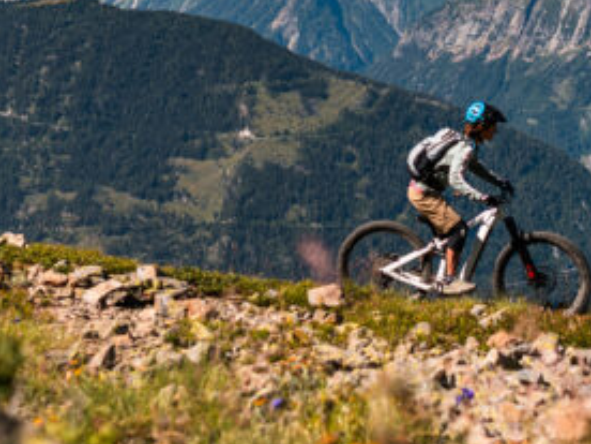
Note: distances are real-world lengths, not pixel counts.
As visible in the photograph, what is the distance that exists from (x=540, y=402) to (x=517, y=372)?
170 cm

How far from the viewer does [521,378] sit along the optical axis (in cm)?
987

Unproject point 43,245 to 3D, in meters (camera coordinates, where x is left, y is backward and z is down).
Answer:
(4.44, -17.31, 0.35)

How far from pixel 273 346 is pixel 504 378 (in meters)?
3.21

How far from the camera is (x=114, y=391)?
8016 mm

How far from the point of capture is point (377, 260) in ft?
56.2

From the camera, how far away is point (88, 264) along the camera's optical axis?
1620cm

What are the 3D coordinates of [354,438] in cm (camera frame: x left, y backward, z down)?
(-47, -699, 157)

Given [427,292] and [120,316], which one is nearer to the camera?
[120,316]

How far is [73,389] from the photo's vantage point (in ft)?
26.7

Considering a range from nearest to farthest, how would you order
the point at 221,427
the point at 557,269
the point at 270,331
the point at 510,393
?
the point at 221,427 → the point at 510,393 → the point at 270,331 → the point at 557,269

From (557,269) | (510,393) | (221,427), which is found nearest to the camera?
(221,427)

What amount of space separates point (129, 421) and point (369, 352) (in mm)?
4719

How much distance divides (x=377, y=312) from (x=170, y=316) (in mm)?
2958

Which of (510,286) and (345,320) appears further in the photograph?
(510,286)

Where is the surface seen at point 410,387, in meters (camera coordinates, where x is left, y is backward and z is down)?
(-1.08, -8.47, 1.48)

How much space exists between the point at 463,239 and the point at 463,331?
11.7 feet

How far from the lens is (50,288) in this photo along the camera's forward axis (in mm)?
14722

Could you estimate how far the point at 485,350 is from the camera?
443 inches

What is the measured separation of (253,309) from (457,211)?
4.15 metres

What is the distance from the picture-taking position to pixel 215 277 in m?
16.1

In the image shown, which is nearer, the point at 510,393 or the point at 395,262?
the point at 510,393

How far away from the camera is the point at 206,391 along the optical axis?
7720 millimetres
